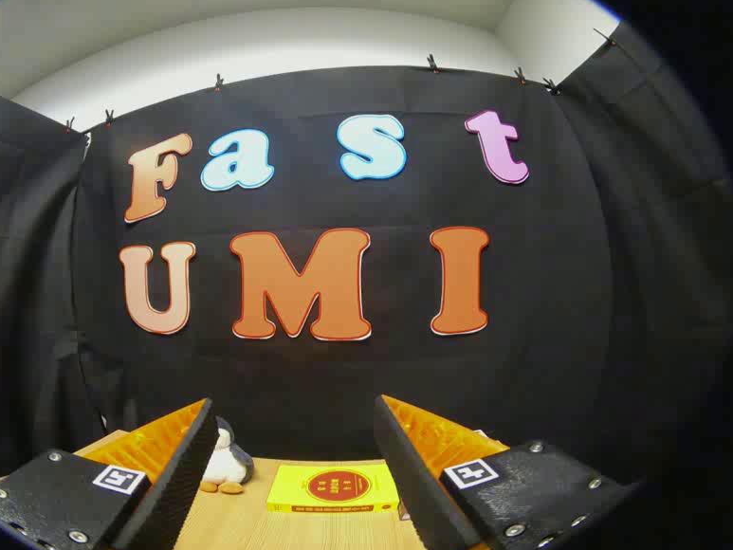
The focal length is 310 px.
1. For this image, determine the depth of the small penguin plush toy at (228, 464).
Roughly 48.9 cm.
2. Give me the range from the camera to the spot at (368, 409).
Roughly 76.1 cm.
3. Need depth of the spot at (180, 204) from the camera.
Roughly 82.3 cm.
